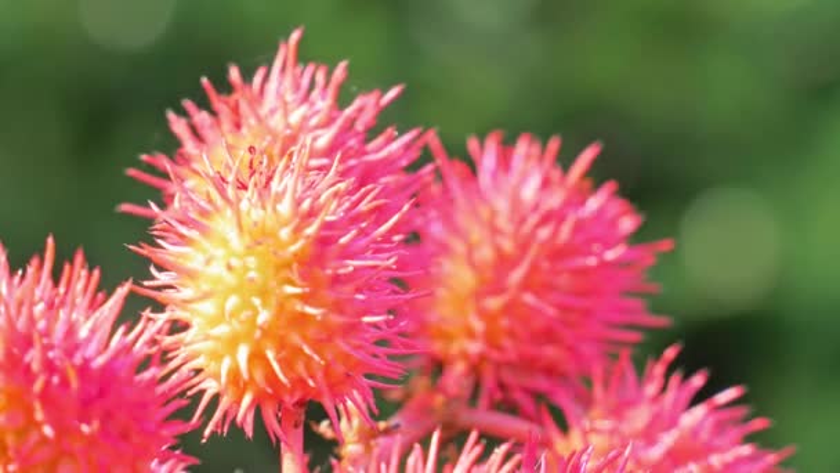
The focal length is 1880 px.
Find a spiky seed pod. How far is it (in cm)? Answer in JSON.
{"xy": [285, 129], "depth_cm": 17.4}
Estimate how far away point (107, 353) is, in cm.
15.6
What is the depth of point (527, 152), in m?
0.221
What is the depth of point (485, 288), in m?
0.213
